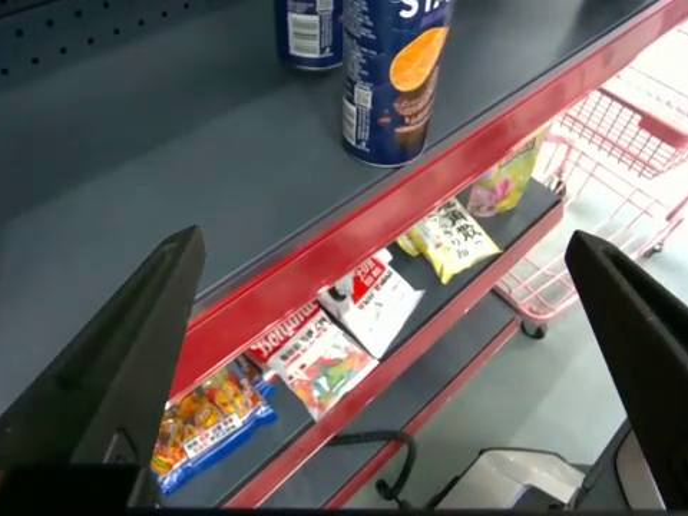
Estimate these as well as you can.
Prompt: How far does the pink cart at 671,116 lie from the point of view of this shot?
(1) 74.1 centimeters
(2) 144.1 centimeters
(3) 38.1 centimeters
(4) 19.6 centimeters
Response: (1)

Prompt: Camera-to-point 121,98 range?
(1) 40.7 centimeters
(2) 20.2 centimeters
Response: (1)

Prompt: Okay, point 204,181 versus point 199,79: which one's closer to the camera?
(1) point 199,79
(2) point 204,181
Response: (2)

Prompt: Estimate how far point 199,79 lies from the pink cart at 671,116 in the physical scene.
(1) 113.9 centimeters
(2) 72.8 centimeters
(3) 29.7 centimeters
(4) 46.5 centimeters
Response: (2)

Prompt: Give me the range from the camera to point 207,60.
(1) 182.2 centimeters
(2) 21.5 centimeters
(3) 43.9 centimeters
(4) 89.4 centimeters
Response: (3)

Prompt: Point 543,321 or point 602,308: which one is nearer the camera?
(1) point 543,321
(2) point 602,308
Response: (2)

